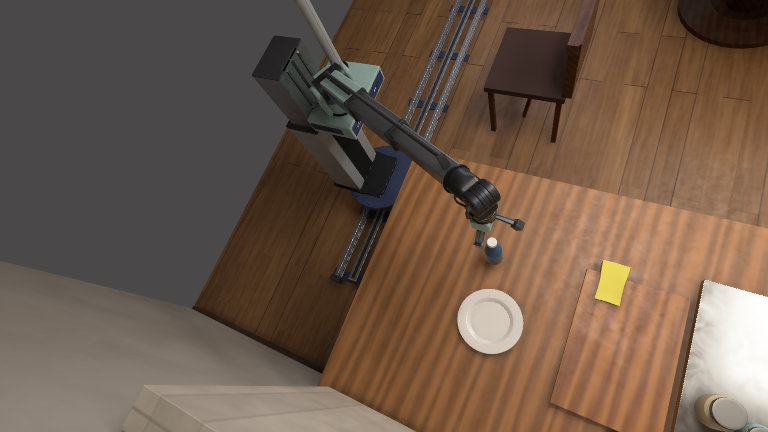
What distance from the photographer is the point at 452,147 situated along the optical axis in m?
2.82

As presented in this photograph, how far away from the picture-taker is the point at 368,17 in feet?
11.48

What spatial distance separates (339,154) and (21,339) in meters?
1.54

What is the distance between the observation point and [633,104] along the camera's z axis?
257.2cm

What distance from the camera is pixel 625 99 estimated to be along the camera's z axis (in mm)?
2598

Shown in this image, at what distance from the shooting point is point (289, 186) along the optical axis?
308.2 centimetres

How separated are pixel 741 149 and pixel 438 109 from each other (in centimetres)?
174.8

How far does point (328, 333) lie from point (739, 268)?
2.02 m

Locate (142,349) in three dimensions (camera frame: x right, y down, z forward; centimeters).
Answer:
(-78.9, 43.6, 136.4)

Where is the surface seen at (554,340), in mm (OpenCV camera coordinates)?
(559, 408, 1369)

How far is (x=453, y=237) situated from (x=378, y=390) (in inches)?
24.26

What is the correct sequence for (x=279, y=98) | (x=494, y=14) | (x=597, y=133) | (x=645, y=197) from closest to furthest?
(x=279, y=98)
(x=645, y=197)
(x=597, y=133)
(x=494, y=14)

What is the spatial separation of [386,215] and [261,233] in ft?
3.08

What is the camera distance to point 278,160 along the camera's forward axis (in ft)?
10.51

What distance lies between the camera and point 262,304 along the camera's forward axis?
278.4cm

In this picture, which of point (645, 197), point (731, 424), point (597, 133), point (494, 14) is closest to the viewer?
point (731, 424)

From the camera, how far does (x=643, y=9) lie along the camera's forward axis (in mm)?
2796

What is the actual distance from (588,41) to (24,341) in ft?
8.35

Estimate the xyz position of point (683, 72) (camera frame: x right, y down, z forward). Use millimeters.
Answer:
(1834, -879, 2557)

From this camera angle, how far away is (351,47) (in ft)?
11.24

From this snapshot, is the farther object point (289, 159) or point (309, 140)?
point (289, 159)

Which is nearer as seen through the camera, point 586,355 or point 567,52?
point 586,355

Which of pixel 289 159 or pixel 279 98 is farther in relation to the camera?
pixel 289 159
